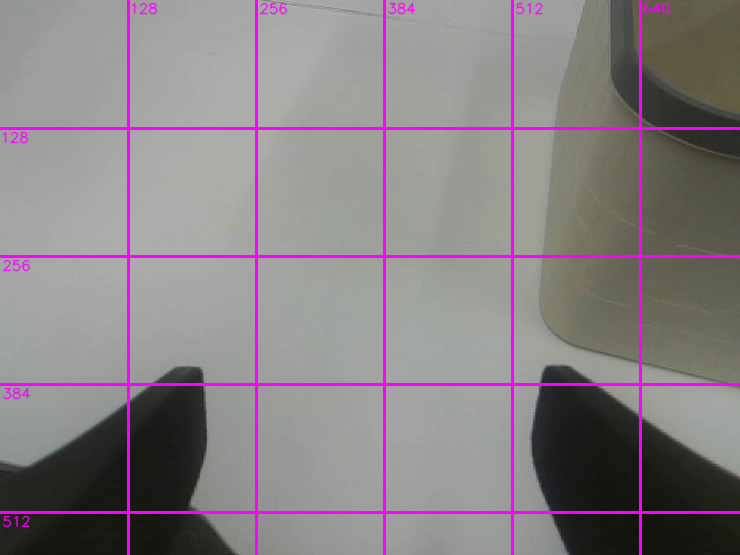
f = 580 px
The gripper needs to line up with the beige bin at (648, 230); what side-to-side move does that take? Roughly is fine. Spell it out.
right one hundred fifty-four millimetres
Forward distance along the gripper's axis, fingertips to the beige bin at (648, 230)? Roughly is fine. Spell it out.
one hundred ninety-four millimetres
